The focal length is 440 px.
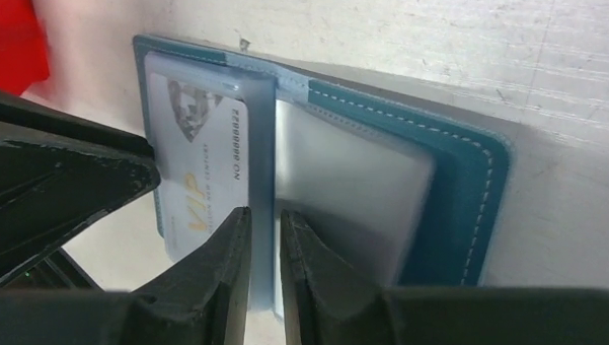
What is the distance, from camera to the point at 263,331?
0.663 feet

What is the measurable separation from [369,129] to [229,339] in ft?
0.22

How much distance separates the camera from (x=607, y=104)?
9.1 centimetres

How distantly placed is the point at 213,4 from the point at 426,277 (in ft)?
0.37

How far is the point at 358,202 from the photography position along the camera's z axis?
127mm

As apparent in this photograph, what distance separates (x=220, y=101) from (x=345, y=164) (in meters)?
0.05

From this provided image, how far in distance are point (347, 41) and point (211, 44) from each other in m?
0.06

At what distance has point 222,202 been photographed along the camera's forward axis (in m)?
0.16

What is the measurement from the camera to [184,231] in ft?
0.61

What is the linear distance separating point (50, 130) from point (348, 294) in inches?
5.42

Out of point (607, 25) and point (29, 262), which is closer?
point (607, 25)

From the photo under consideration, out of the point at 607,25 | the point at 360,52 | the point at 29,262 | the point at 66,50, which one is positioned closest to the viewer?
the point at 607,25

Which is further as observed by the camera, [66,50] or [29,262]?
[66,50]

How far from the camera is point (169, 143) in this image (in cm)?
17.1

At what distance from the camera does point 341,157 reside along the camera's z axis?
0.13m

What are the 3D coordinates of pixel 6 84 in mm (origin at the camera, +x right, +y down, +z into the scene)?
(-179, -53, 248)

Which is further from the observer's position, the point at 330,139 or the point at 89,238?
the point at 89,238

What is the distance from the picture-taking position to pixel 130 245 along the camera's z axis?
0.27 meters

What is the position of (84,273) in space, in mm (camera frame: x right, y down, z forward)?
(-194, 89, 375)

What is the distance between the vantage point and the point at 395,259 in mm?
124

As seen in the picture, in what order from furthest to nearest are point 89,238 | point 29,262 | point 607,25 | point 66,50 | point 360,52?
point 89,238
point 66,50
point 29,262
point 360,52
point 607,25

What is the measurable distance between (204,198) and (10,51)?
0.17 m

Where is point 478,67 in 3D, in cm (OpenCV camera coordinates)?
(4.0, -2.4, 10.4)
